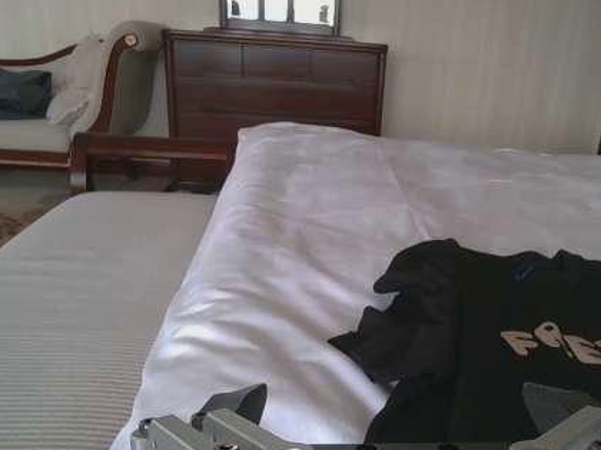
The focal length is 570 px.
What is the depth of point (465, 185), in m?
1.17
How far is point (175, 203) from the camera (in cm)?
150.3
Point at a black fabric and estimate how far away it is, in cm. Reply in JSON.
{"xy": [2, 95], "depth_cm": 280.8}
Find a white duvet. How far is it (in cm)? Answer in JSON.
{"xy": [321, 205], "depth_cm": 97.9}
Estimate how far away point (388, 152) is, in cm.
142.3
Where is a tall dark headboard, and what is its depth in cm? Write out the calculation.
Position in the image: (231, 80)
Endpoints: (167, 82), (383, 97)
Span in the image = sqrt((383 - 167)**2 + (97 - 82)**2) = 217 px
Physical span ~ 114.8 cm
Distance = focal length * physical span / span in the image = 570 * 114.8 / 217 = 301.5 cm
